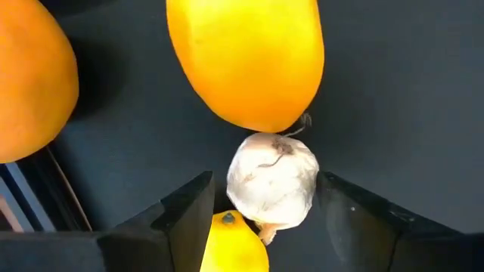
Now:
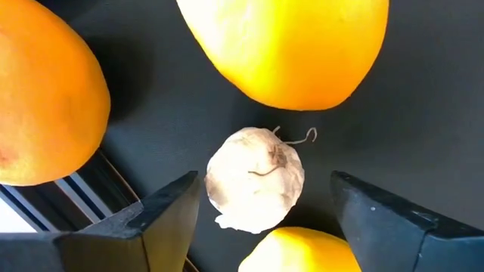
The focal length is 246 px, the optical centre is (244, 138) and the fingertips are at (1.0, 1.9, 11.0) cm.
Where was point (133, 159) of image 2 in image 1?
[84, 159]
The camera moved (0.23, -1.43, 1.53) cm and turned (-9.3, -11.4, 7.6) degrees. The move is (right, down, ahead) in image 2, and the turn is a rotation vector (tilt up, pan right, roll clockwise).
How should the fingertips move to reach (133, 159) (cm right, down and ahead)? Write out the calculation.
Same point in image 1: (84, 159)
Lens distortion: small
Without the rotation = (84, 159) rotated by (9.3, 11.4, -7.6) degrees = (148, 135)
Disparity in y = 135 - 159 = -24 px
Pixels from centre = 135 - 138 = -3 px
Depth = (focal length * move down - pixels from centre * move ahead) / disparity = (246 * (-1.43) - (-3) * 1.53) / (-24) = (-351.78 - (-4.59)) / (-24) = -347.19 / (-24) = 14.5 cm
Right of the camera = (x - centre x) * depth / focal length = (133 - 244) * 14.5 / 246 = -6.5 cm
Down from the camera = (y - centre y) * depth / focal length = (159 - 138) * 14.5 / 246 = 1.2 cm
From the fingertips = (right, down, depth) - fingertips = (-6.5, 1.2, 14.5) - (1.0, 1.9, 11.0) = (-7.5, -0.7, 3.5) cm
Would the fingertips close on that exact spot? no
